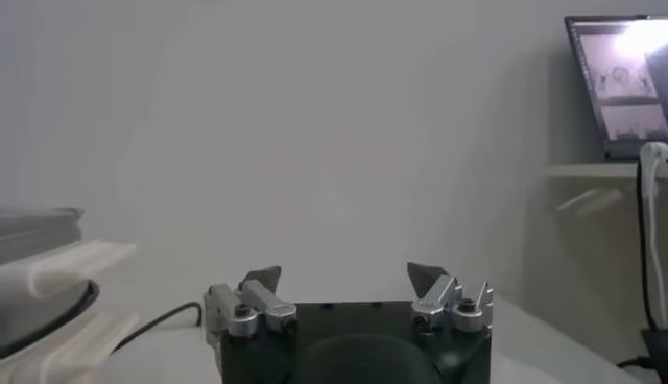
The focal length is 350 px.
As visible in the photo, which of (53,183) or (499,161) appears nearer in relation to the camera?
(53,183)

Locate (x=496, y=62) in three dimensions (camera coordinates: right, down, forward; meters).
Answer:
(0.278, -0.237, 0.595)

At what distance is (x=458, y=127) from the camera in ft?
1.94

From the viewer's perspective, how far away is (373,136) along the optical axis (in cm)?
56.6

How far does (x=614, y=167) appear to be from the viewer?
470mm

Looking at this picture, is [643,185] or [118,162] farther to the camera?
[118,162]

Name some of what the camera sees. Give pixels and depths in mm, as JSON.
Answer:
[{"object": "laptop", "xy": [620, 77], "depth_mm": 567}]

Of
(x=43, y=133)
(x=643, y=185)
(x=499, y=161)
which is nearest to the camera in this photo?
(x=643, y=185)

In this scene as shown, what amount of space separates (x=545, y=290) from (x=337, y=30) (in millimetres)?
597

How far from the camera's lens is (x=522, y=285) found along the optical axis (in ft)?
2.09

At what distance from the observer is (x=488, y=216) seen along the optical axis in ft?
2.02

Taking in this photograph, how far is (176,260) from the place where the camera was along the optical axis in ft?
1.74

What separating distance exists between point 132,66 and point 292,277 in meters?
0.39

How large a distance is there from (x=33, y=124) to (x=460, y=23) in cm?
66.5

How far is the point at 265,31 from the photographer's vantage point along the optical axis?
0.51 meters

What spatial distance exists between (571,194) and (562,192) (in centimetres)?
2.1

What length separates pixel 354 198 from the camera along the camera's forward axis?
0.57m

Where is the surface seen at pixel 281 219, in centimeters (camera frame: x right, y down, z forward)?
(-8.8, 3.4, 55.2)
